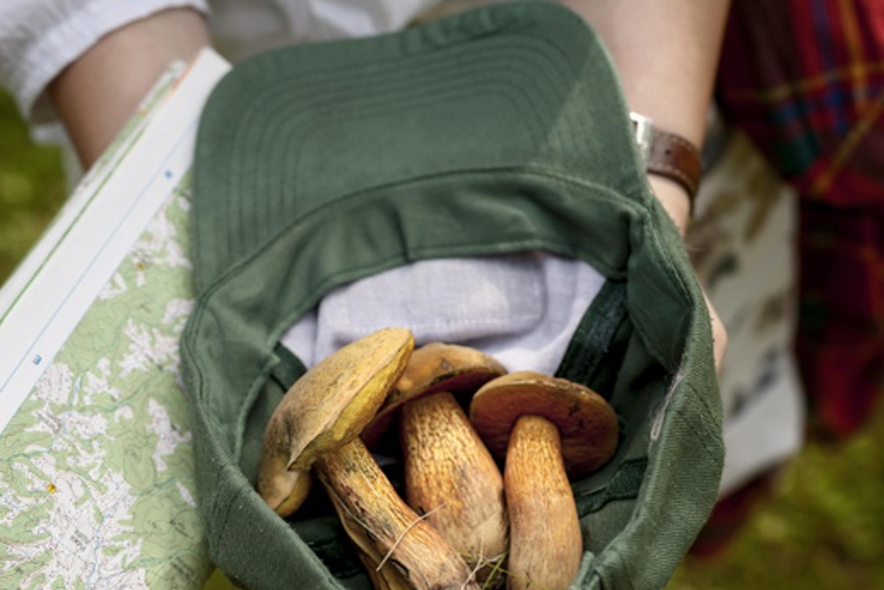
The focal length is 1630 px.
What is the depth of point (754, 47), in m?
0.746
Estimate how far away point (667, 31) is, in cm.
67.5
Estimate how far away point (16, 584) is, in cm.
57.2
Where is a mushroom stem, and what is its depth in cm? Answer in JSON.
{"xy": [539, 520], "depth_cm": 55.7}
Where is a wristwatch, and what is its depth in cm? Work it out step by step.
Location: (667, 153)
Endpoints: (628, 115), (696, 183)
Size in the image = √((696 - 628)² + (183 - 115)²) = 96 px
True size ≈ 3.9 cm
Depth = focal length · true size / size in the image = 1630 · 3.9 / 96 = 66.2 cm
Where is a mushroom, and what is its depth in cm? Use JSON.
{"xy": [358, 476], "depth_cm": 57.6}
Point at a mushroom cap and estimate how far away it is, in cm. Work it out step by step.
Location: (327, 413)
Endpoints: (260, 495), (397, 329)
Size in the image = √((397 - 260)² + (495 - 329)²) = 215 px
True size ≈ 7.5 cm
Depth = focal length · true size / size in the image = 1630 · 7.5 / 215 = 56.9 cm
